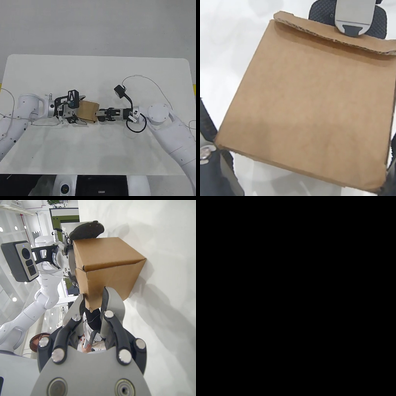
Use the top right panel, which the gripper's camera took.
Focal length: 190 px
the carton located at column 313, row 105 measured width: 8.2 cm.
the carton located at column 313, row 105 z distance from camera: 9.2 cm.
